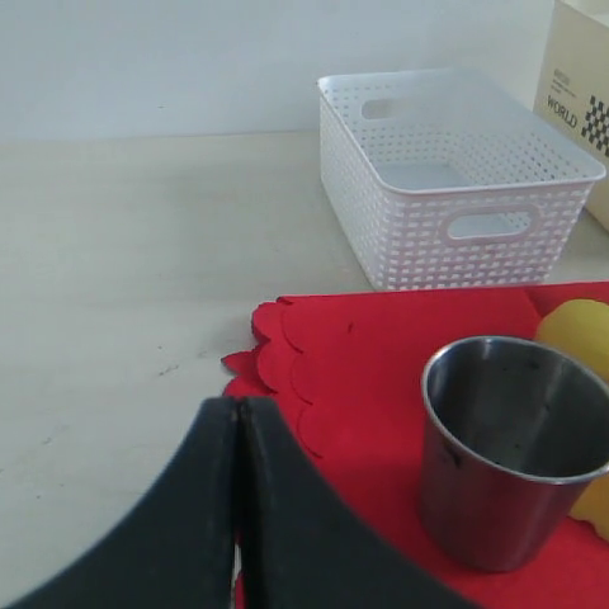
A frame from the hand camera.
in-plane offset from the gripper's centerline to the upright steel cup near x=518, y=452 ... 13 centimetres to the right, then 11 centimetres down
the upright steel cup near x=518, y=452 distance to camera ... 30 centimetres
